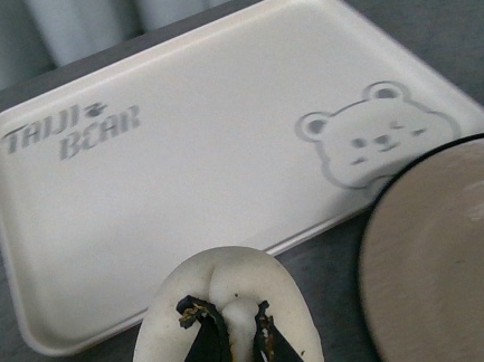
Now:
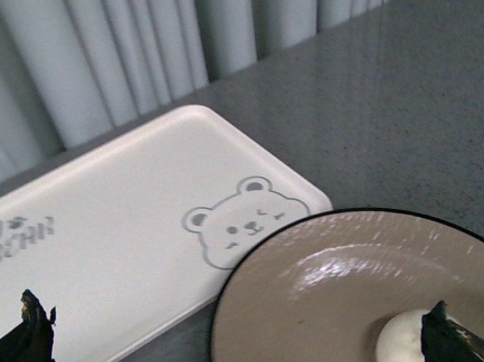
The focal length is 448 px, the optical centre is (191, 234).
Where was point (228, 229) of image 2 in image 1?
[354, 141]
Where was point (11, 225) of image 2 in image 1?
[89, 112]
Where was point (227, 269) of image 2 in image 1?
[356, 189]
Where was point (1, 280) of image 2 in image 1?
[80, 175]
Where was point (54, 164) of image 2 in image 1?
[136, 47]
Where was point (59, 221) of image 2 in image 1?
[146, 112]
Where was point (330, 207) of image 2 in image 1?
out of view
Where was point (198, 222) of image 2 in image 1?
[316, 130]
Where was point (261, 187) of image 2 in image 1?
[394, 94]
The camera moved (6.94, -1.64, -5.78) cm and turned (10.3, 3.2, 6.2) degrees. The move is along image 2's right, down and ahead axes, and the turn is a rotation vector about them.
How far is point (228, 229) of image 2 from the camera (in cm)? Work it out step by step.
In image 1: (354, 141)
Lens distortion: small
Without the rotation = (354, 141) rotated by (-10.3, -3.2, -6.2) degrees = (317, 209)
Parallax in x = 317 - 228 = 89 px
Pixels from centre = 317 - 191 = 126 px
Depth = (focal length × move right - pixels from centre × move ahead) / parallax = (448 × 6.94 - 126 × (-5.78)) / 89 = (3109.12 - (-728.28)) / 89 = 3837.4 / 89 = 43.1 cm
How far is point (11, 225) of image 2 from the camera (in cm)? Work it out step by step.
In image 1: (89, 112)
Lens distortion: small
Without the rotation = (89, 112) rotated by (-10.3, -3.2, -6.2) degrees = (58, 207)
Parallax in x = 58 - 11 = 47 px
Pixels from centre = 58 - 191 = -133 px
Depth = (focal length × move right - pixels from centre × move ahead) / parallax = (448 × 6.94 - (-133) × (-5.78)) / 47 = (3109.12 - 768.74) / 47 = 2340.38 / 47 = 49.8 cm
